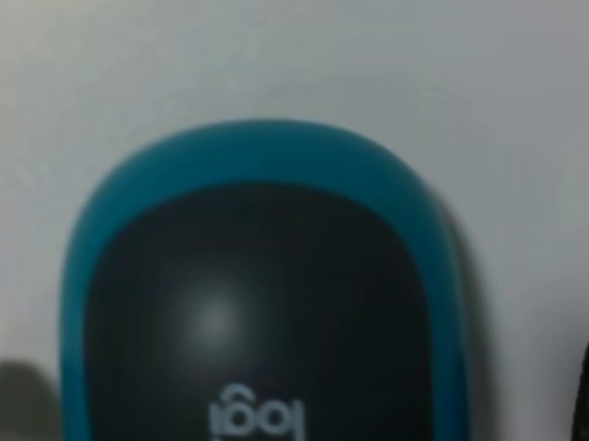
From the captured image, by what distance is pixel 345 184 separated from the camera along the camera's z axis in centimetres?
9.0

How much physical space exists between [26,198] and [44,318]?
0.020 m

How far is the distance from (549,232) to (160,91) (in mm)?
68

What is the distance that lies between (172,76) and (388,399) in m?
0.065

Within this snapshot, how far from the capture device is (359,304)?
87 millimetres

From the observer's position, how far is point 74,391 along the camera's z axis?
0.304ft

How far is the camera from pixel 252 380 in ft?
0.278

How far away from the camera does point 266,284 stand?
85 millimetres

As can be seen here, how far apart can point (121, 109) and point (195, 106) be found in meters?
0.012

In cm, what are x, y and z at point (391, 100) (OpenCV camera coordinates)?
(1.6, -2.0, 12.7)

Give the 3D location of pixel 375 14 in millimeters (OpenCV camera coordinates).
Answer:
(13, -33, 125)

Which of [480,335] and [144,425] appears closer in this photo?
[144,425]

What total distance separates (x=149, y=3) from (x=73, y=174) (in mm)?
31

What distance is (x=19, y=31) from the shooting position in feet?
0.401

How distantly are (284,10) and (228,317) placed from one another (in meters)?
0.060

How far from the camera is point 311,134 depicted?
9.3 centimetres

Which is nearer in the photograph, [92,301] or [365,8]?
[92,301]

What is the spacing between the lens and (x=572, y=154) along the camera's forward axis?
129mm

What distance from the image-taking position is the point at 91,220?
9.4 cm

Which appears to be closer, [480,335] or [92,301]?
[92,301]

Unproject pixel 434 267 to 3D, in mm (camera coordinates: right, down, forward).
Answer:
(17, 6, 93)
